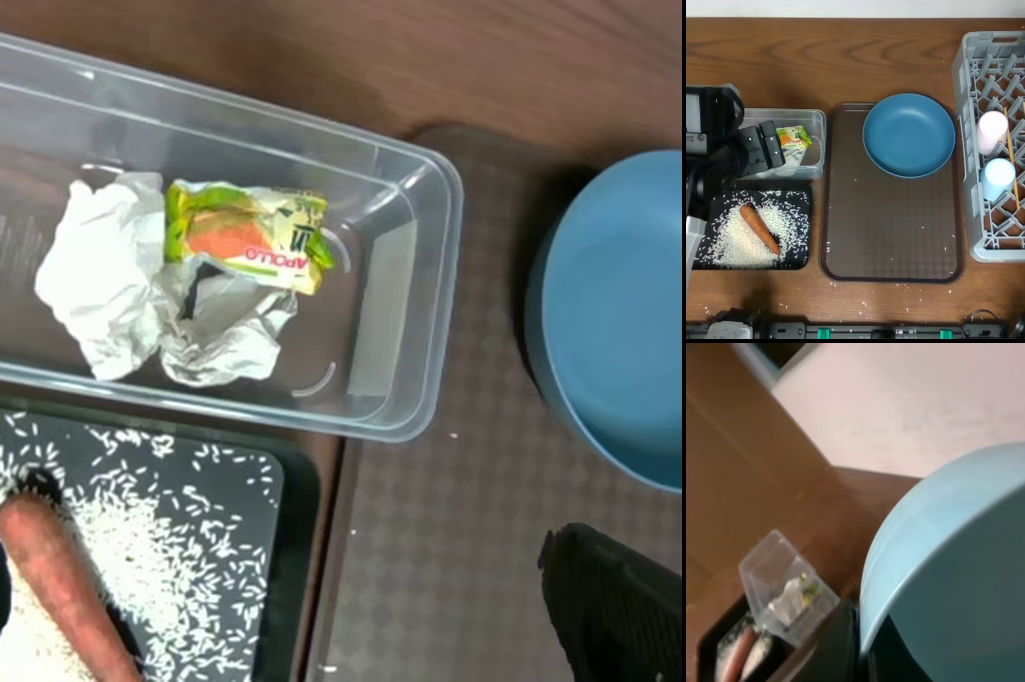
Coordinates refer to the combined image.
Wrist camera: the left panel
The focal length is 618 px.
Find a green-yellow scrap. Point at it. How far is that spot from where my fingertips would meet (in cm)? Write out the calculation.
Where the fingertips would meet: at (265, 560), depth: about 9.5 cm
Green-yellow scrap: at (243, 231), depth: about 30.2 cm
Forward = object depth - fingertip depth = 30.2 - 9.5 = 20.7 cm
Right of the fingertips: about -1.3 cm
Down from the fingertips: about -8.8 cm
Straight-line distance = sqrt(forward^2 + right^2 + down^2) = sqrt(20.7^2 + (-1.3)^2 + (-8.8)^2) = 22.5 cm
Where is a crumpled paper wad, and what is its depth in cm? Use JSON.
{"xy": [107, 285], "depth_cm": 30.1}
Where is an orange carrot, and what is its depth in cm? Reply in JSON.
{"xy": [65, 592], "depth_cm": 29.6}
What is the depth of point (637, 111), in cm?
42.5
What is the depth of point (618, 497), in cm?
39.0
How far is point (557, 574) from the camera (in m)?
0.093
